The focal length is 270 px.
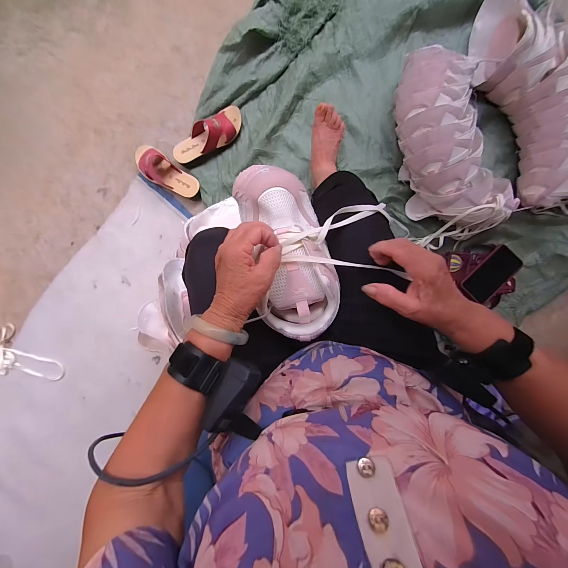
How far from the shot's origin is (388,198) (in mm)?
719

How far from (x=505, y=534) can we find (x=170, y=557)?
8.89 inches

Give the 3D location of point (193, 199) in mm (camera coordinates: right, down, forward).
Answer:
(-270, -252, 791)

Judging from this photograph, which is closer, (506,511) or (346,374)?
(506,511)

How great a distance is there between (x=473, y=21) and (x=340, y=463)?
3.576 feet

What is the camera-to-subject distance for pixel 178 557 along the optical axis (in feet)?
0.67

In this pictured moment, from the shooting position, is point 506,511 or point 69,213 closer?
point 506,511

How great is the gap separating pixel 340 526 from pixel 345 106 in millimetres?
920

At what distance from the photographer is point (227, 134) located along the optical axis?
75.3 centimetres

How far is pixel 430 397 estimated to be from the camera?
0.30 m

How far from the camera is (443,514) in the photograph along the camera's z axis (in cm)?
16.9

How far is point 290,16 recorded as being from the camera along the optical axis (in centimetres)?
75.1

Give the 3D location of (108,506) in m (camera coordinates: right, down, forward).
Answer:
(-0.149, 0.190, 0.226)

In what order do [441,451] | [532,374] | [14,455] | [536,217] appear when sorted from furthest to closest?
1. [14,455]
2. [536,217]
3. [532,374]
4. [441,451]

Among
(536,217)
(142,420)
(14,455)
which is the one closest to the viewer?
(142,420)

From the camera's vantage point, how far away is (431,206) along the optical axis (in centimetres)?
71.4

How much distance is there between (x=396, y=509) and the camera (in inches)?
6.99

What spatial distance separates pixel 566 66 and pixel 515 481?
0.90 m

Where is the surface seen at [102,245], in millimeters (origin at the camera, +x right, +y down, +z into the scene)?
(-554, -116, 813)

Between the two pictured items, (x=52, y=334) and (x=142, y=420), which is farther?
(x=52, y=334)

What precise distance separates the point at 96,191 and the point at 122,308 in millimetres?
373

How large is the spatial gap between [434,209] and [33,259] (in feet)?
3.92

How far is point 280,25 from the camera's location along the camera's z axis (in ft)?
2.43
